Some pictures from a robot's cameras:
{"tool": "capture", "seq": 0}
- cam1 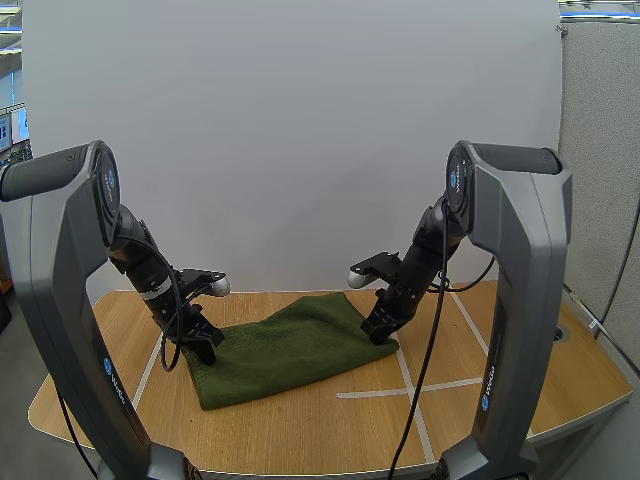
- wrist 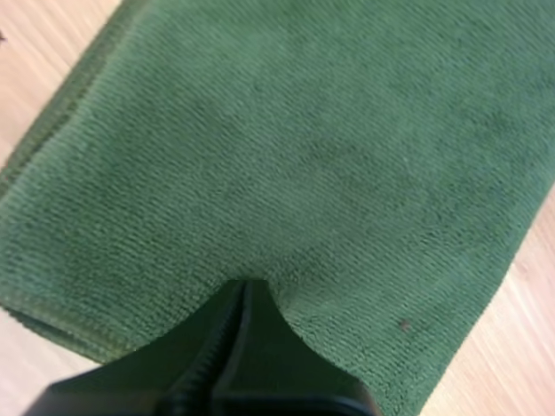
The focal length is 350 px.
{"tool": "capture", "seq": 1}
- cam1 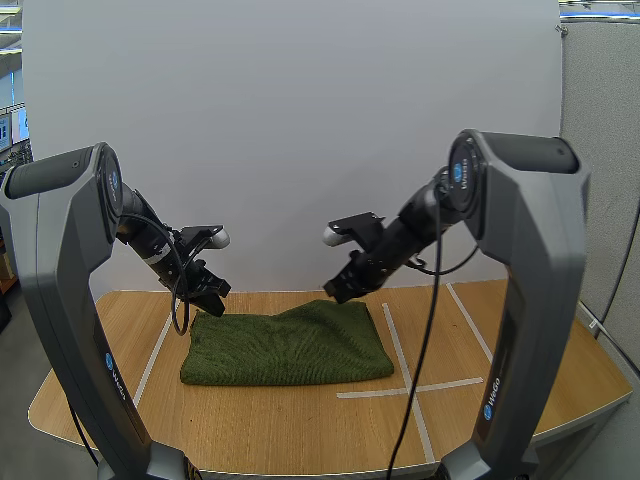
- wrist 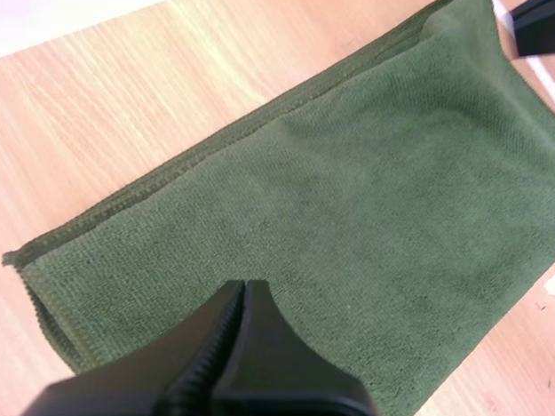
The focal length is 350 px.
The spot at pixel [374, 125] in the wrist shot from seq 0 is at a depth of thirteen centimetres.
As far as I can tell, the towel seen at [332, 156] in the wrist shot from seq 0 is thirteen centimetres from the camera.
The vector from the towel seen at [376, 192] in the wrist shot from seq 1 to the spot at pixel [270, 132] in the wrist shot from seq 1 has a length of eight centimetres.
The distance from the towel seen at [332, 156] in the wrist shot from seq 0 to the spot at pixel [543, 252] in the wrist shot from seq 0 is thirteen centimetres.
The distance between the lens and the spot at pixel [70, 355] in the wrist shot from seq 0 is fourteen centimetres.
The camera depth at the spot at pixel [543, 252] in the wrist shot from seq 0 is eighteen centimetres.
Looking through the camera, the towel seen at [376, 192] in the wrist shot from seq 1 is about twenty-two centimetres away.
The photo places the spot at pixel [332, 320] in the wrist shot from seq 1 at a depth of nineteen centimetres.
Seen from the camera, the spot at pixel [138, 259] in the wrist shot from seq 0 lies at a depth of twelve centimetres.
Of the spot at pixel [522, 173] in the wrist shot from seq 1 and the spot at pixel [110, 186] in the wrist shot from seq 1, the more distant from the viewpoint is the spot at pixel [522, 173] in the wrist shot from seq 1.
